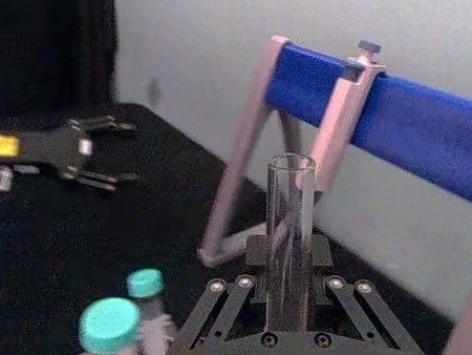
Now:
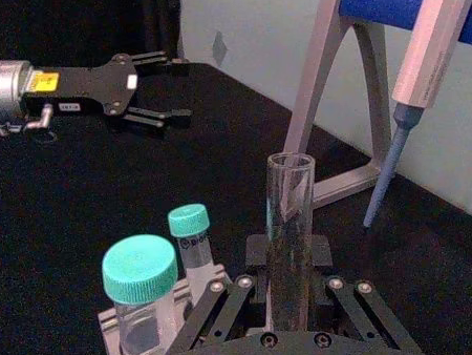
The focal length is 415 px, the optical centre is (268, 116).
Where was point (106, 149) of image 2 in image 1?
[46, 197]
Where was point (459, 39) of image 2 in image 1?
[350, 142]
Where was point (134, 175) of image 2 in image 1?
[75, 225]
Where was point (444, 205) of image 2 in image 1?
[343, 252]
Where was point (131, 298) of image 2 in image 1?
[107, 350]
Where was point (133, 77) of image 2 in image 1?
[86, 142]
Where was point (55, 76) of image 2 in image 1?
[13, 140]
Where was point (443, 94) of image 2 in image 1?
[345, 162]
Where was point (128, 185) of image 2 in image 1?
[70, 235]
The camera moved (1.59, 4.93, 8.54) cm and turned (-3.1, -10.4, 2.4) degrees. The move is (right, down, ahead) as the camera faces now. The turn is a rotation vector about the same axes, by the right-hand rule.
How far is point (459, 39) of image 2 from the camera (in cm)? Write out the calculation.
In image 1: (350, 142)
Lens distortion: small
Corrected for the turn = (350, 142) rotated by (3.1, 10.4, -2.4) degrees = (433, 115)
Shift in y = 115 - 39 = 76 px
Pixels from centre = 115 - 116 = -1 px
Depth = (focal length * move down - pixels from centre * move ahead) / shift = (415 * 4.93 - (-1) * 8.54) / 76 = (2045.95 - (-8.54)) / 76 = 2054.49 / 76 = 27.0 cm
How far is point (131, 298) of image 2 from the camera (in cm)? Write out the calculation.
In image 1: (107, 350)
Lens distortion: small
Corrected for the turn = (107, 350) rotated by (3.1, 10.4, -2.4) degrees = (201, 315)
Shift in x = 201 - 131 = 70 px
Pixels from centre = 201 - 268 = -67 px
Depth = (focal length * move right - pixels from centre * move ahead) / shift = (415 * 1.59 - (-67) * 8.54) / 70 = (659.85 - (-572.18)) / 70 = 1232.03 / 70 = 17.6 cm
